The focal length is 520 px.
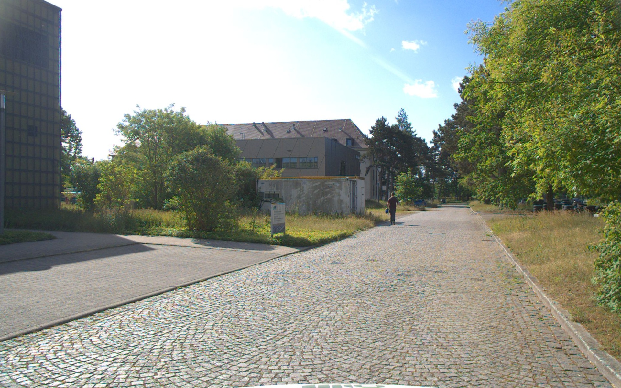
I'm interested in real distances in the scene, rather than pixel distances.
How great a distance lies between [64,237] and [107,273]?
24.0 feet

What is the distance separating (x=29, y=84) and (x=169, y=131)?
32.4 ft

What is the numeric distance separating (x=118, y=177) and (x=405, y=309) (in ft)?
54.3

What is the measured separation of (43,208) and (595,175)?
23.3 metres

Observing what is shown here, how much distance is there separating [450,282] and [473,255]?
5.20 meters

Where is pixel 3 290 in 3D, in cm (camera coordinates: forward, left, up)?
(806, 481, -146)

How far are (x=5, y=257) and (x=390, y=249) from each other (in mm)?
9920

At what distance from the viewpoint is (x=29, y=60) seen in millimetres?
24471

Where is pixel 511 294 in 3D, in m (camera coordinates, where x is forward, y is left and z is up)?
(8.46, -3.18, -1.60)

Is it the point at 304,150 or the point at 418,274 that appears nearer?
the point at 418,274

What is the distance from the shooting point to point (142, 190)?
35.7 m

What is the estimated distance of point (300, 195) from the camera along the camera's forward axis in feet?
106

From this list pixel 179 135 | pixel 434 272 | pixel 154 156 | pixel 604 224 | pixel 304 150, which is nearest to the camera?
pixel 604 224

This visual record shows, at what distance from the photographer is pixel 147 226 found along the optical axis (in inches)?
771

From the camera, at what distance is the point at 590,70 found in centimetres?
640

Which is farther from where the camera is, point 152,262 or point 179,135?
point 179,135

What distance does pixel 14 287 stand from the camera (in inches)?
326

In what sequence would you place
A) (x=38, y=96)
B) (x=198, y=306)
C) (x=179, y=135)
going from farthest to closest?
1. (x=179, y=135)
2. (x=38, y=96)
3. (x=198, y=306)

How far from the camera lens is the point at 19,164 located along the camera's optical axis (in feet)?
78.3

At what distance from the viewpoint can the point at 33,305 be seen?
7.09 meters

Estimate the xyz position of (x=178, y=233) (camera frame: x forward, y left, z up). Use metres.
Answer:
(17.93, 4.70, -1.40)

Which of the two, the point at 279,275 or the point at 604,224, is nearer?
the point at 604,224

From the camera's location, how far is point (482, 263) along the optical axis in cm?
1260
